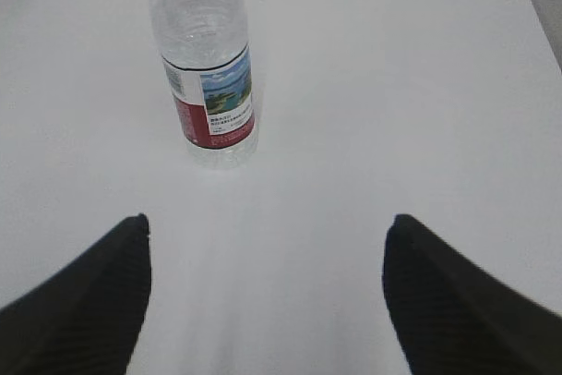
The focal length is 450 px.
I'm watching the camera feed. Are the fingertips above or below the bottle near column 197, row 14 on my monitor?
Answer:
below
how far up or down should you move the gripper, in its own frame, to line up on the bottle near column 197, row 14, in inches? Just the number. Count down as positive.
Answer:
-1.1
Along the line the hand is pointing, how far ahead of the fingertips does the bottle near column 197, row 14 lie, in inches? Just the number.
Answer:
7.2
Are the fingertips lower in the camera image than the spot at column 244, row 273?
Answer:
no
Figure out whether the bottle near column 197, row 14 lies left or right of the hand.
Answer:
left
